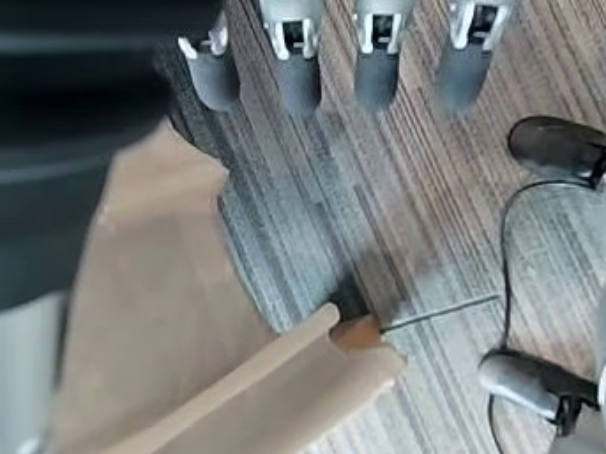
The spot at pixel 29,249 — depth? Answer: 6.1 cm
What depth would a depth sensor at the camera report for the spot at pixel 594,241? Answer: 65.8 cm
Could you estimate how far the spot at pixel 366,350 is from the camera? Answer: 67.1 cm
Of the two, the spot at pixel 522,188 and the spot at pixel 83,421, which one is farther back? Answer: the spot at pixel 522,188
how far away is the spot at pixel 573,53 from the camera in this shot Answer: 63.8 cm
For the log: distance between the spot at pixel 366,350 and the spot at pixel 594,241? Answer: 29.5 cm
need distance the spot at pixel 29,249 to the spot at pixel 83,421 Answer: 42.6 cm
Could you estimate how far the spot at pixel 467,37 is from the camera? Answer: 13.8 cm
